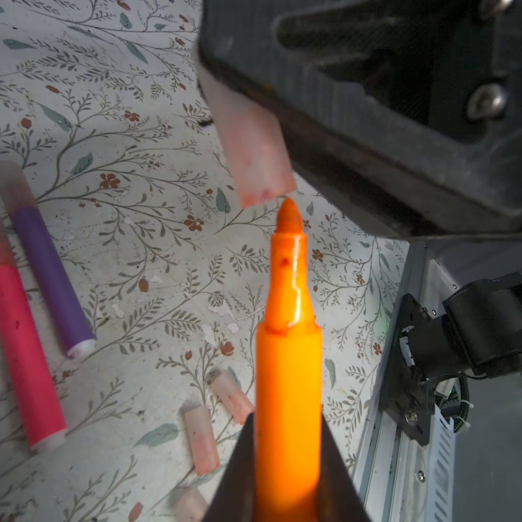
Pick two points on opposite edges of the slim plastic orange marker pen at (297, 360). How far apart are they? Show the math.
Actual size ≈ 1.4 cm
Opposite edges: (256, 360), (322, 361)
Apparent size = √((322 - 256)² + (361 - 360)²) = 66 px
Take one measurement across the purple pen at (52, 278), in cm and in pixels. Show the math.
Actual size ≈ 13.7 cm
Opposite edges: (4, 161), (85, 355)
Apparent size = √((85 - 4)² + (355 - 161)²) = 210 px
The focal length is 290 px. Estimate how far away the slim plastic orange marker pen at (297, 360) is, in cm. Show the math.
Depth = focal length · actual size / apparent size = 290 · 1.4 / 66 = 6.2 cm
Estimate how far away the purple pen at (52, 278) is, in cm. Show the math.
Depth = focal length · actual size / apparent size = 290 · 13.7 / 210 = 18.9 cm
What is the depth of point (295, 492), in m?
0.060
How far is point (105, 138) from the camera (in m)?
0.266
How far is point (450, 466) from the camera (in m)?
0.334
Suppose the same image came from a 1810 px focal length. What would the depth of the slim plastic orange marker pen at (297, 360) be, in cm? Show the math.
Depth = focal length · actual size / apparent size = 1810 · 1.4 / 66 = 38.4 cm
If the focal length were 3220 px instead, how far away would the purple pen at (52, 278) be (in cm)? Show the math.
Depth = focal length · actual size / apparent size = 3220 · 13.7 / 210 = 210.1 cm
